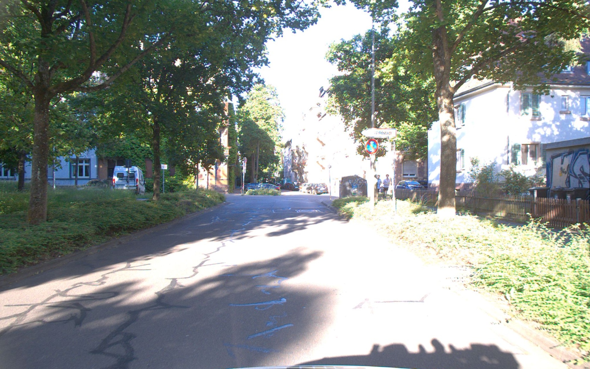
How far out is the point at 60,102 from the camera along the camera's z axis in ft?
43.5

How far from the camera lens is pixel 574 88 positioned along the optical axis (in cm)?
2945

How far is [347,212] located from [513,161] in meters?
11.8

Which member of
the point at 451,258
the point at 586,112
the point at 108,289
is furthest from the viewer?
the point at 586,112

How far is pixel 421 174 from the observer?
6086 cm

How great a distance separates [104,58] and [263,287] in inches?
290

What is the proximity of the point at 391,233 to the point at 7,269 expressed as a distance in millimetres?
9429

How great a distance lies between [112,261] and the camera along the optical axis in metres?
10.2

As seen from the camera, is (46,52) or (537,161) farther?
(537,161)

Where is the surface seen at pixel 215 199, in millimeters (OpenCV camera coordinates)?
(-5335, 1075, 31397)

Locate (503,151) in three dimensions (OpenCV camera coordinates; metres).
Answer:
(11.77, -1.67, 28.74)

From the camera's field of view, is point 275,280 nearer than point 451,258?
Yes

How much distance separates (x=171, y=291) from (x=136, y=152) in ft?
168

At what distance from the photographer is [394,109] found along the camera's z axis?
70.0 feet

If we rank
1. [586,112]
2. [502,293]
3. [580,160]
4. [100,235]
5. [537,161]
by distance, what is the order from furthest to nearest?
1. [586,112]
2. [537,161]
3. [580,160]
4. [100,235]
5. [502,293]

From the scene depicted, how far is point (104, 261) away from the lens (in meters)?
10.3

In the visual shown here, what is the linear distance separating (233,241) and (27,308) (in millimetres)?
7207

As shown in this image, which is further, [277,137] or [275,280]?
[277,137]

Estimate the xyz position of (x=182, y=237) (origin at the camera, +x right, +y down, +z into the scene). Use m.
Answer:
(-3.43, 1.57, 14.51)

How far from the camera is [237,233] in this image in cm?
1531

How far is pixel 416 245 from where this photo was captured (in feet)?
36.9

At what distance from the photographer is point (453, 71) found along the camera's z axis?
1296 cm

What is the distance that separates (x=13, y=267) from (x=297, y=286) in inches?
192
